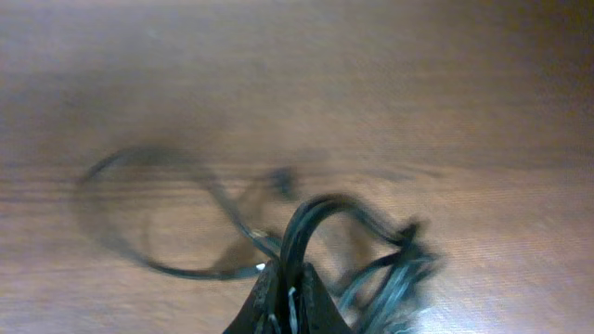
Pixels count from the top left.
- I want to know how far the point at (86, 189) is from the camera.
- 0.314 meters
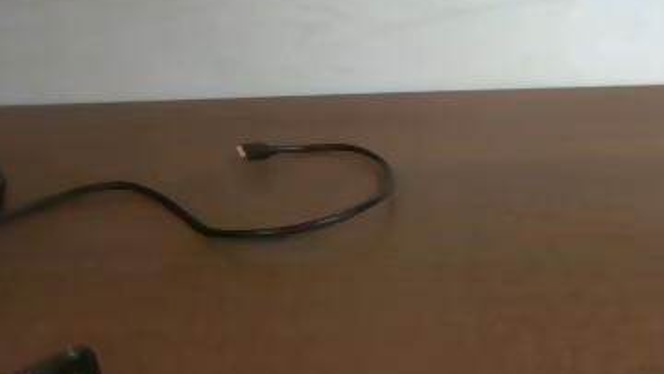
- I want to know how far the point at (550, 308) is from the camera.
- 0.338 meters
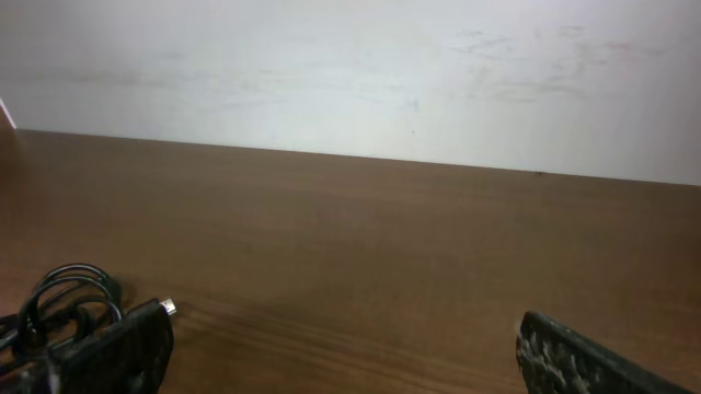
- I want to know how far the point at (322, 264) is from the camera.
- 0.386 meters
